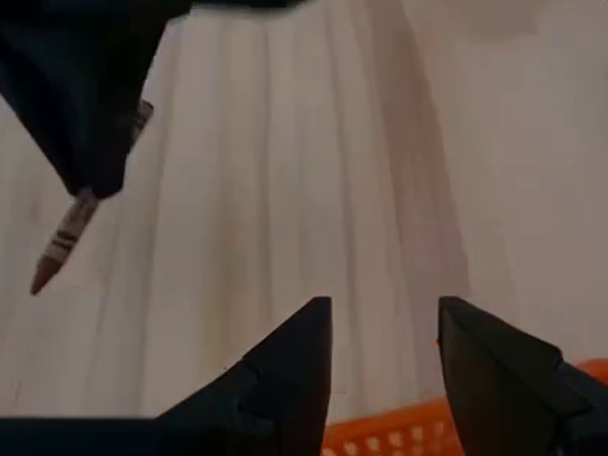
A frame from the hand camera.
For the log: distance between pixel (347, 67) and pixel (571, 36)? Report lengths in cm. 12.5
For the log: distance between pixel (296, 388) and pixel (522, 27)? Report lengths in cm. 27.2
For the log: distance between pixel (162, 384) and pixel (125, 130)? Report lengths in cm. 10.4
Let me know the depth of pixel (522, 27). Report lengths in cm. 26.6
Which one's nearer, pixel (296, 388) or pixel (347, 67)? pixel (296, 388)
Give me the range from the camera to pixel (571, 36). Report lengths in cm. 25.8
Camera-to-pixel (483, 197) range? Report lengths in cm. 22.4
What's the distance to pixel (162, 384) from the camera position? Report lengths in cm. 21.0
